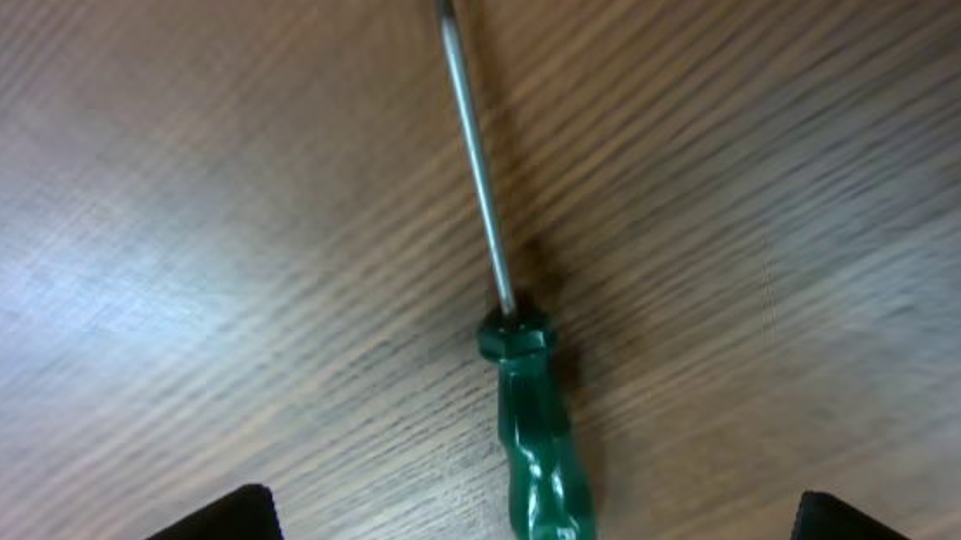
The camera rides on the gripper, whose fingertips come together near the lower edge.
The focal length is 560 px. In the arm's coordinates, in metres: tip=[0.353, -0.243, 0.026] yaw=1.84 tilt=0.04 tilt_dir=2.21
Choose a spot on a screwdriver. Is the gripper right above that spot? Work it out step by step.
Screwdriver: at (552, 525)
Where the gripper would land: (529, 437)
Error right in the picture ≈ 0.006 m
Error up in the picture ≈ -0.021 m
Picture right, in the arm's axes = (cos(yaw), sin(yaw)) = (cos(1.84), sin(1.84)) = (-0.266, 0.964)
Picture up, in the arm's axes = (-sin(yaw), cos(yaw)) = (-0.964, -0.266)
Move = error right × picture right + error up × picture up = 0.006 × (-0.266, 0.964) + (-0.021) × (-0.964, -0.266) = (0.019, 0.011) m
Target = tip + move = (0.353, -0.243) + (0.019, 0.011) = (0.372, -0.232) m
Length of the move = √(0.019² + 0.011²) = 0.022 m
Lined up (within 0.02 m)? 0.022 ≥ 0.02, so no
